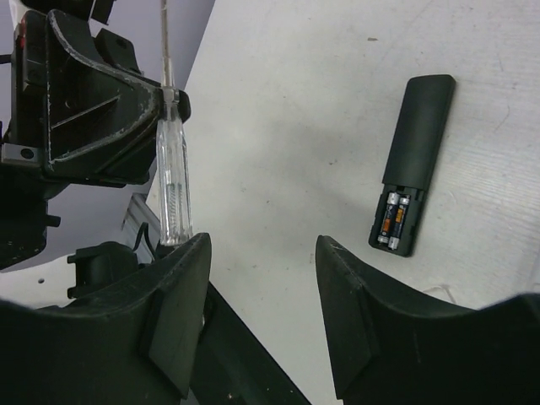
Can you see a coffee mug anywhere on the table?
No, there is no coffee mug in view.

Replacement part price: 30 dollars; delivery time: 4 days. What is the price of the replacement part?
30 dollars

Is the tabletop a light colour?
Yes, it's pale.

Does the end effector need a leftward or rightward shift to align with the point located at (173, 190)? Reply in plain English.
To reach the point located at (173, 190), the hand has to go left.

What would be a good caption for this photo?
A robot gripper holds a clear-handled screwdriver near a black remote lying on a pale tabletop.

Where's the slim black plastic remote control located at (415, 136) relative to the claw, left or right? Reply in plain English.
To center on the slim black plastic remote control located at (415, 136), the arm must translate right.

